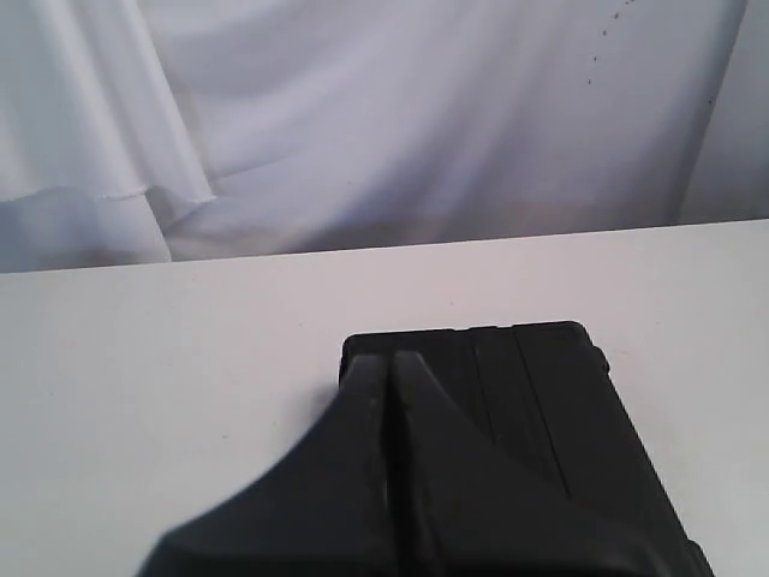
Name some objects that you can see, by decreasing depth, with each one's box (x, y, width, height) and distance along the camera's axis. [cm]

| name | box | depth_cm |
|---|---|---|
| white curtain | [0, 0, 769, 270] | 79.0 |
| black plastic case | [341, 322, 372, 255] | 44.4 |

